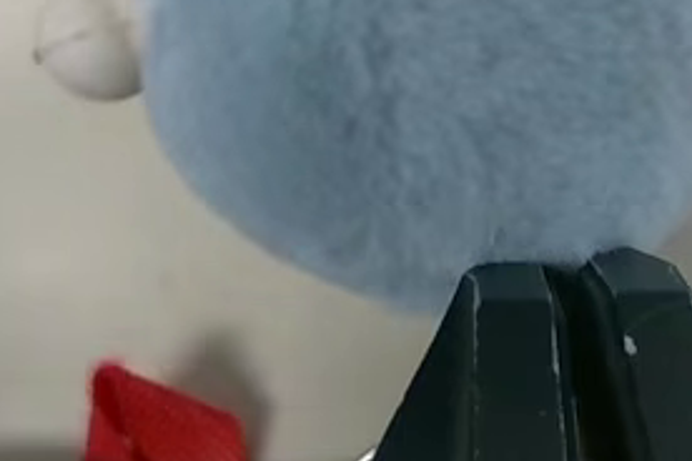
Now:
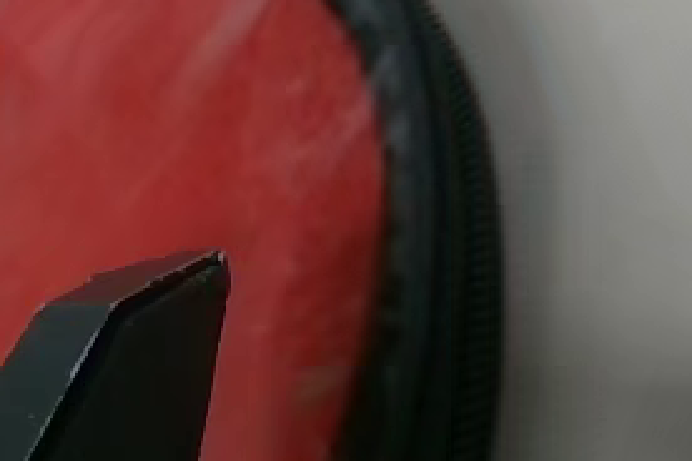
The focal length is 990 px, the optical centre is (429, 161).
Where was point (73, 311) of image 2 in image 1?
on the gripper
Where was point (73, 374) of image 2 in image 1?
on the gripper
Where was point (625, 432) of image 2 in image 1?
out of view
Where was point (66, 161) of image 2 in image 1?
out of view
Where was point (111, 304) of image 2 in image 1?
on the gripper
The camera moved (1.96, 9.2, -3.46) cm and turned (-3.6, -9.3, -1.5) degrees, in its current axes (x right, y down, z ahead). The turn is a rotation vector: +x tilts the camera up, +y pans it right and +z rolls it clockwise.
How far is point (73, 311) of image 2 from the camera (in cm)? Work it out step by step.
In image 1: it moves with the camera, so can't triangulate
Depth ≈ 7.8 cm
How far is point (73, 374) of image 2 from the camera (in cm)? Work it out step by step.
In image 1: it moves with the camera, so can't triangulate
Depth ≈ 6.9 cm
